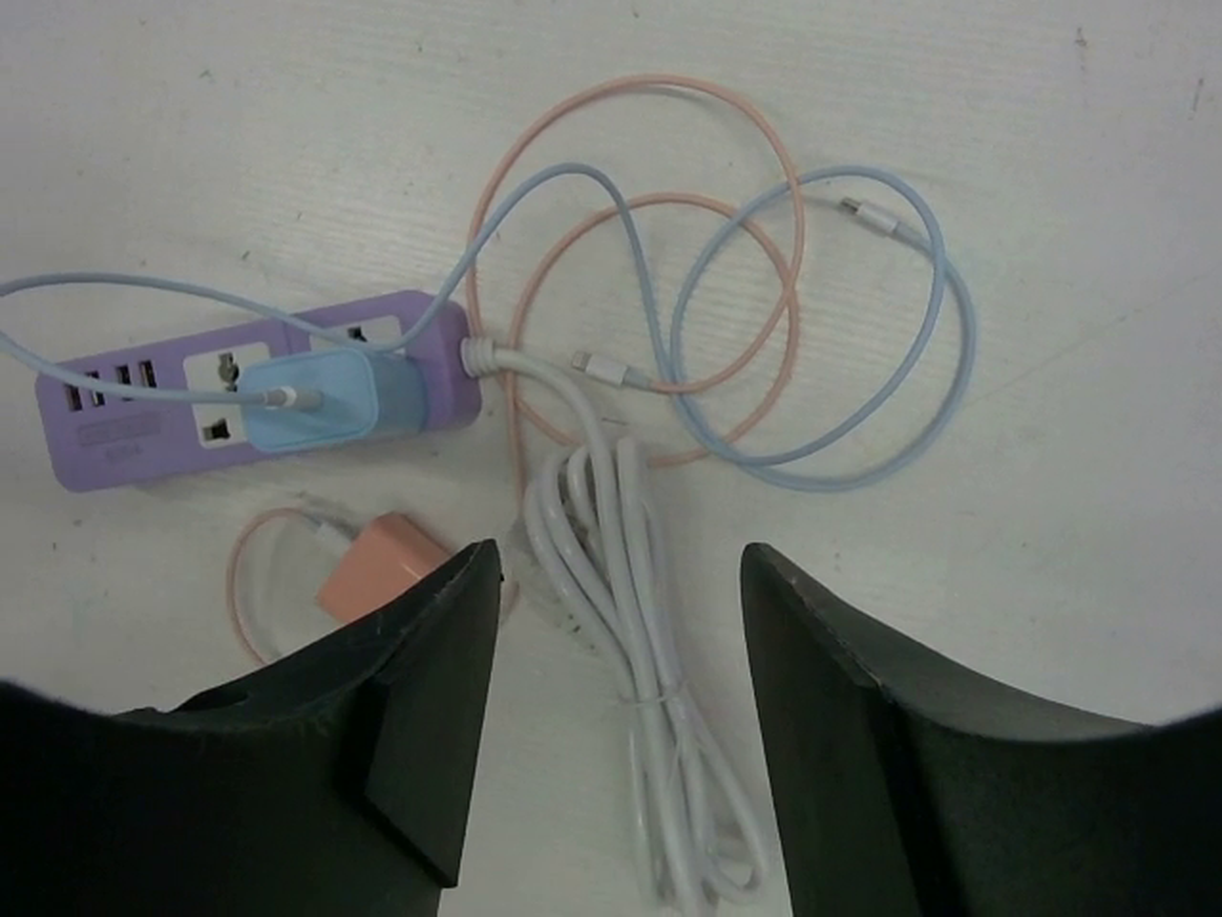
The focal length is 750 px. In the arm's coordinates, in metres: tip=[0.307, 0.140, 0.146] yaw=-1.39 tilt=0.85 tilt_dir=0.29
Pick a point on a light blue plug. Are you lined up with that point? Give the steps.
Light blue plug: at (375, 396)
Where the gripper would land if it went straight down: (662, 510)
Offset right in the picture ≈ -0.079 m
Offset up in the picture ≈ 0.037 m
Picture right, in the arm's axes = (cos(yaw), sin(yaw)) = (cos(-1.39), sin(-1.39)) = (0.180, -0.984)
Picture up, in the arm's axes = (-sin(yaw), cos(yaw)) = (0.984, 0.180)
Move = offset right × picture right + offset up × picture up = -0.079 × (0.180, -0.984) + 0.037 × (0.984, 0.180) = (0.022, 0.084) m
Target = tip + move = (0.307, 0.140) + (0.022, 0.084) = (0.329, 0.224) m
Distance to move = √(0.022² + 0.084²) = 0.087 m
Lined up (within 0.02 m)? 0.087 ≥ 0.02, so no
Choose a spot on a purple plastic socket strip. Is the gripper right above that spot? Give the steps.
Purple plastic socket strip: at (104, 440)
Where the gripper would land if it went straight down: (662, 510)
Offset right in the picture ≈ -0.203 m
Offset up in the picture ≈ 0.025 m
Picture right, in the arm's axes = (cos(yaw), sin(yaw)) = (cos(-1.39), sin(-1.39)) = (0.180, -0.984)
Picture up, in the arm's axes = (-sin(yaw), cos(yaw)) = (0.984, 0.180)
Move = offset right × picture right + offset up × picture up = -0.203 × (0.180, -0.984) + 0.025 × (0.984, 0.180) = (-0.012, 0.204) m
Target = tip + move = (0.307, 0.140) + (-0.012, 0.204) = (0.295, 0.344) m
Distance to move = √((-0.012)² + 0.204²) = 0.204 m
Lined up (within 0.02 m)? 0.204 ≥ 0.02, so no
